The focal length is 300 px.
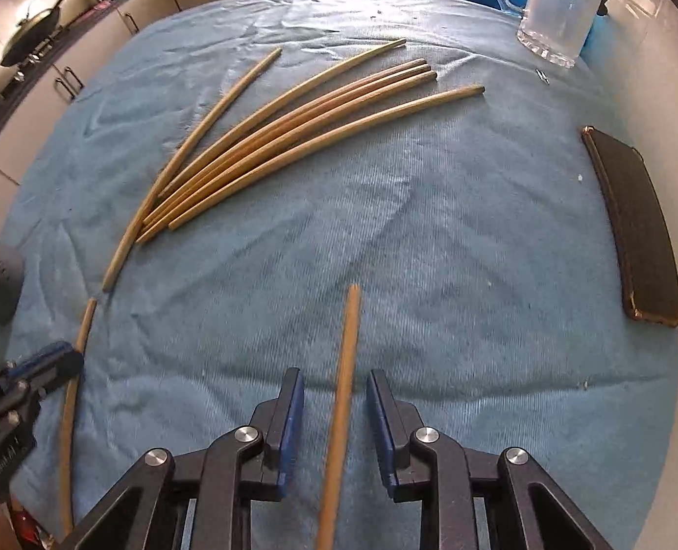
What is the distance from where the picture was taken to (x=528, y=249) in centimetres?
14.1

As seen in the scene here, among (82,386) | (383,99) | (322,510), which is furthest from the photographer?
(383,99)

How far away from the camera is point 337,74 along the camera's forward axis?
0.636 feet

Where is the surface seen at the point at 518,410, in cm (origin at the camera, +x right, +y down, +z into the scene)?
(8.7, 6.3, 11.4)

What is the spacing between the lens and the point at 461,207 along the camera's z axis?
0.15 m

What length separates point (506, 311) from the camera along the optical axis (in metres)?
0.13

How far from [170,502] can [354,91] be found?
230 millimetres

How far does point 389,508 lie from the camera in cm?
10.4

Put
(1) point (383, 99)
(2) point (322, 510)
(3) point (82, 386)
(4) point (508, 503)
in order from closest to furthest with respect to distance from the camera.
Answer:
(4) point (508, 503) → (2) point (322, 510) → (3) point (82, 386) → (1) point (383, 99)

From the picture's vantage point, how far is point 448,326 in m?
0.13

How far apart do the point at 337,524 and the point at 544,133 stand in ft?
0.92

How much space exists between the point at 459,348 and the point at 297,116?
0.541 ft

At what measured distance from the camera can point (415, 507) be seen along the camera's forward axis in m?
0.10

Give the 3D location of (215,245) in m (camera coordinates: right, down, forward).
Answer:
(-0.066, -0.016, 0.152)

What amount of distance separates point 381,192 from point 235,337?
105 mm

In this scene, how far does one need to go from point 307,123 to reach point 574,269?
183 millimetres

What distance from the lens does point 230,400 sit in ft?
0.41

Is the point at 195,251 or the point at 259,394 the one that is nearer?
the point at 259,394

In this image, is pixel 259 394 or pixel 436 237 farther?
pixel 436 237

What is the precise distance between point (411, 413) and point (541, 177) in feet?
0.55

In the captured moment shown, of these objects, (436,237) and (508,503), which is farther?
(436,237)

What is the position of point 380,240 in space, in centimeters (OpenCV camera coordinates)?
(2.1, -1.7, 14.7)

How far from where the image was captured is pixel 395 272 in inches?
5.57
